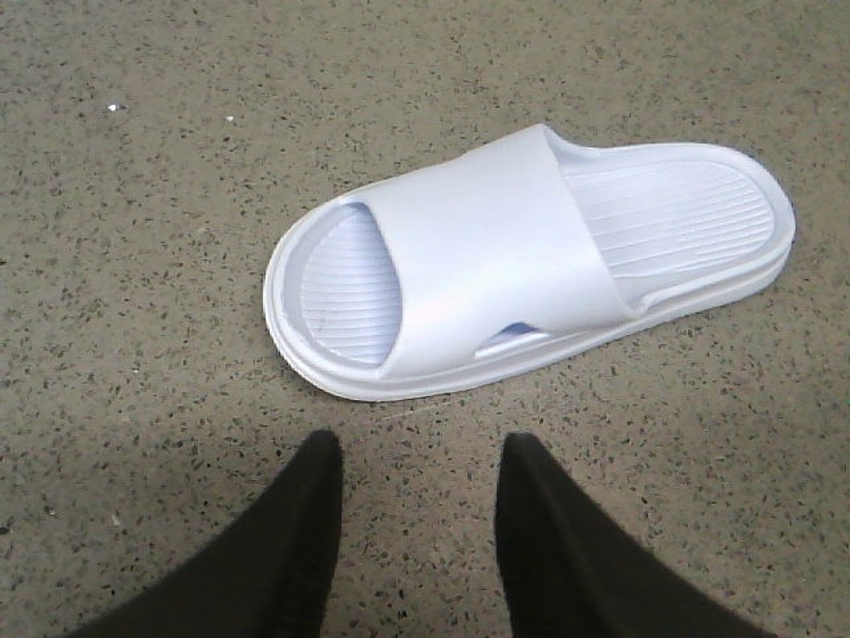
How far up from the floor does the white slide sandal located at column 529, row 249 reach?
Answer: 57 mm.
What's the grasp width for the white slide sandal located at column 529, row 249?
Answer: 93 mm.
